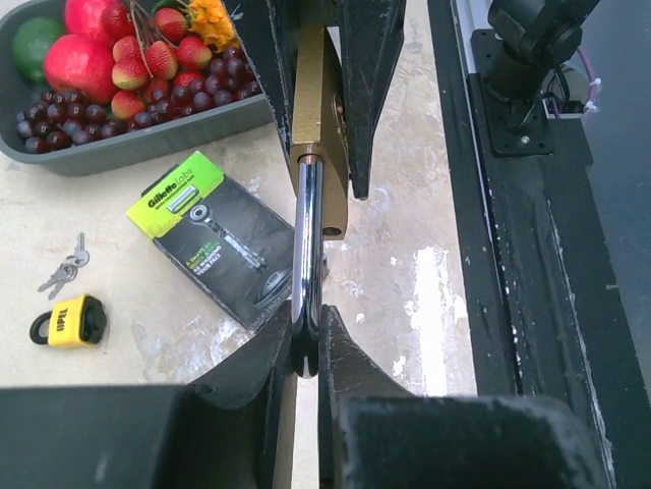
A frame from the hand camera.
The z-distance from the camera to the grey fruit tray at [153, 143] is 43 cm.
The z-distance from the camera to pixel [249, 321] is 34 cm.
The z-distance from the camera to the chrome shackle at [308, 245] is 12 cm.
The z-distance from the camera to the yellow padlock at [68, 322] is 37 cm.
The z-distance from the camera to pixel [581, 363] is 37 cm.
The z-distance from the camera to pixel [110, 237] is 44 cm.
